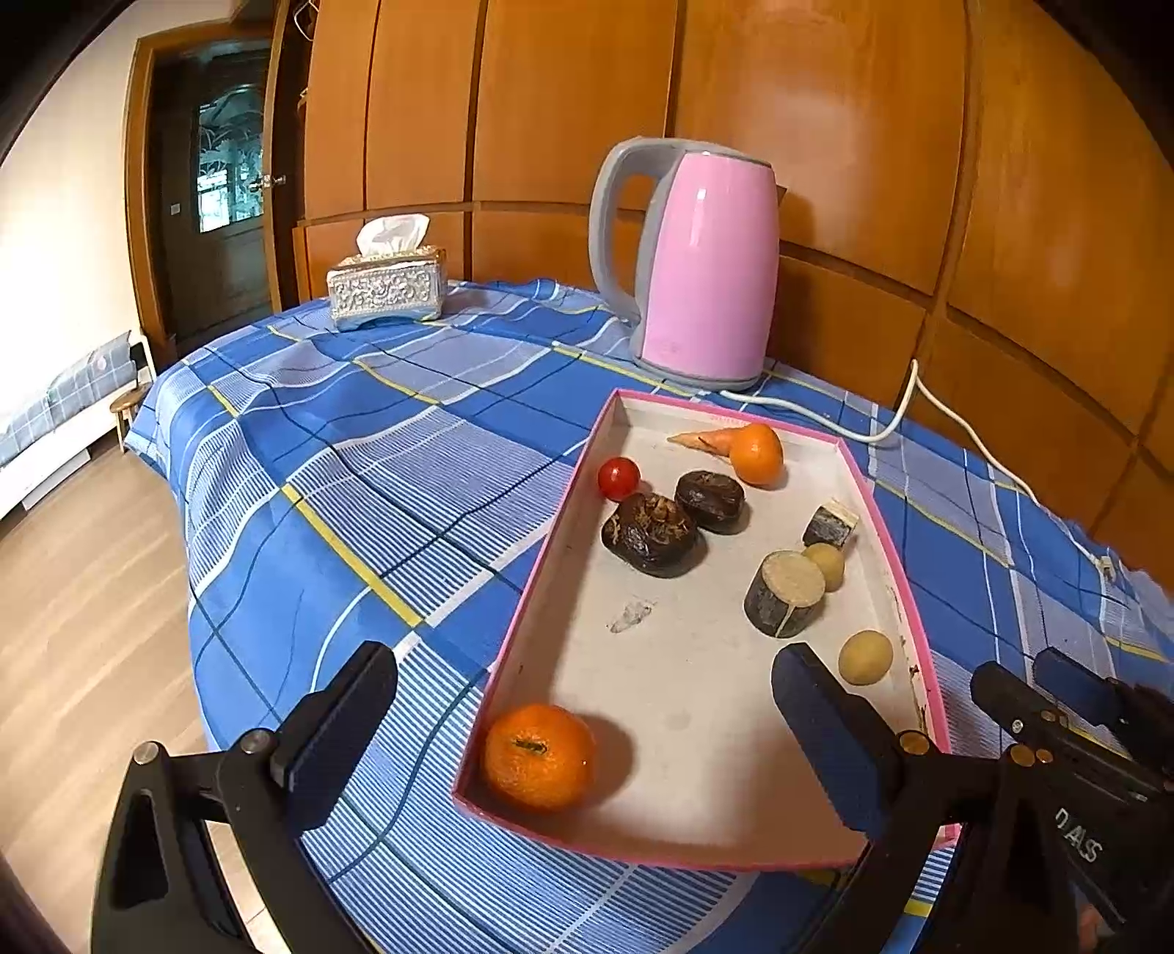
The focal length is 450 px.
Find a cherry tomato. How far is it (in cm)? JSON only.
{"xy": [618, 478], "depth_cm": 26.3}
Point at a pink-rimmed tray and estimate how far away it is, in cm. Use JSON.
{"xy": [698, 698], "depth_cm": 17.5}
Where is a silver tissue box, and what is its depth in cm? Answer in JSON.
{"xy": [388, 286], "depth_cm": 53.1}
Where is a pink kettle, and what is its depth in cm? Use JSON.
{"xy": [704, 264], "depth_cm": 34.9}
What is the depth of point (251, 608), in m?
0.222
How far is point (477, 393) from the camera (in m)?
0.391
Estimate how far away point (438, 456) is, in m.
0.305
